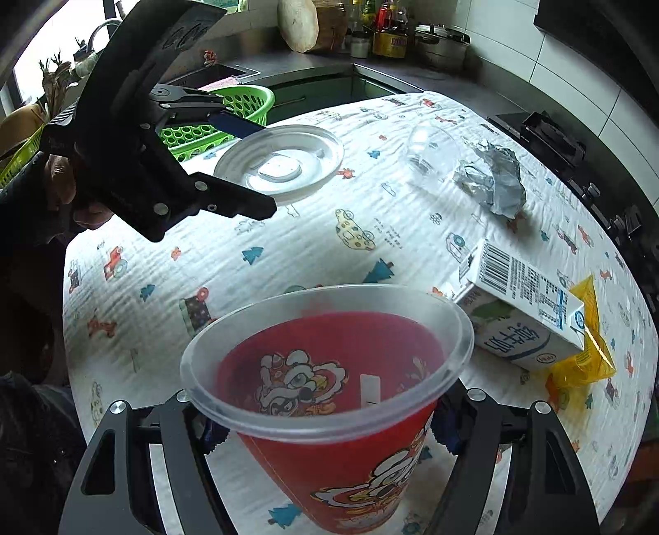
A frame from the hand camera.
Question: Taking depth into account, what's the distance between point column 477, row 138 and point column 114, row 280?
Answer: 55.5 centimeters

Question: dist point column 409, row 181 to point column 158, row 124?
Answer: 24.6 centimeters

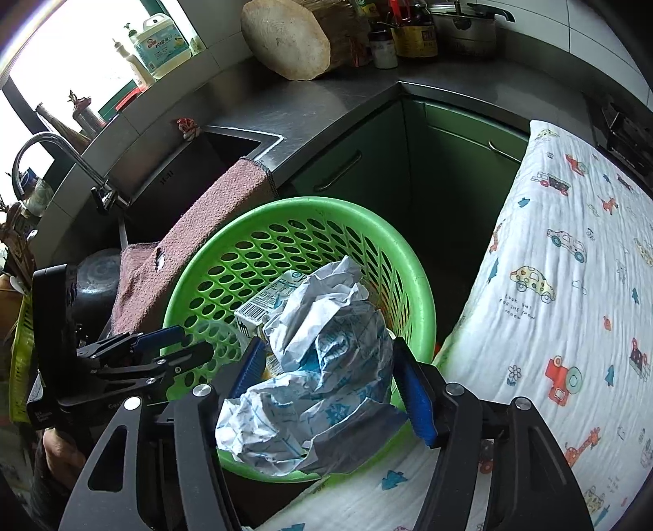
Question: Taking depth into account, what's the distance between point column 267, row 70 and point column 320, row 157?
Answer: 57.0 centimeters

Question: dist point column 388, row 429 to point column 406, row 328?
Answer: 13.5 centimeters

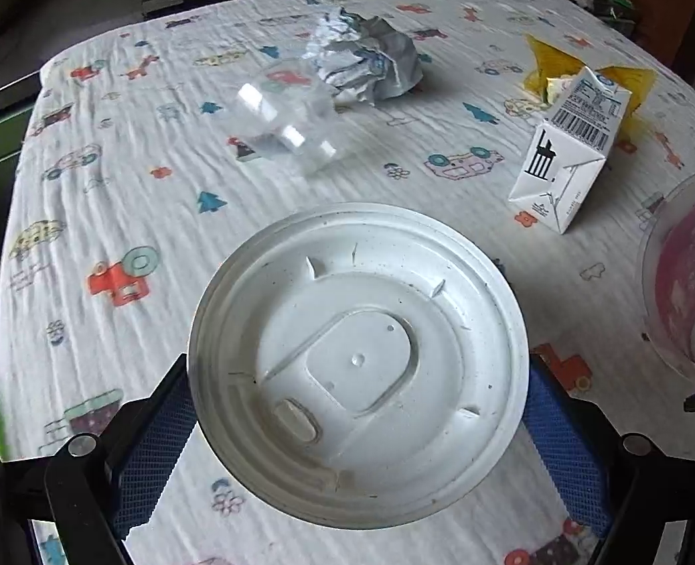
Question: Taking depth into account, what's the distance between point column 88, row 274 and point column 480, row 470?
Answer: 21.7 centimeters

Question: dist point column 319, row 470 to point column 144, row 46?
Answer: 44.7 centimeters

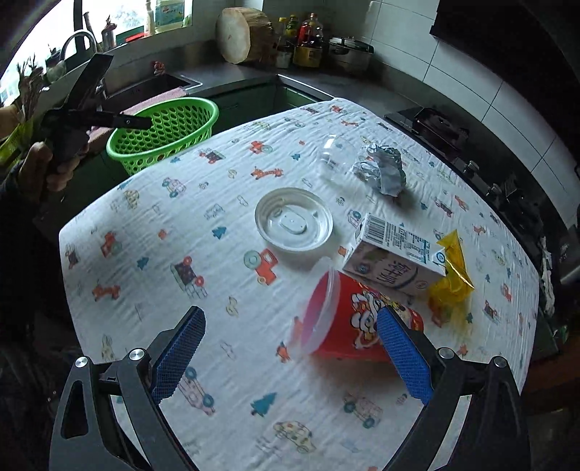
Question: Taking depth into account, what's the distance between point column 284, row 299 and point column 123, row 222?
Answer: 25.4 centimeters

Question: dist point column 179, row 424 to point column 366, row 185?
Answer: 41.5 centimeters

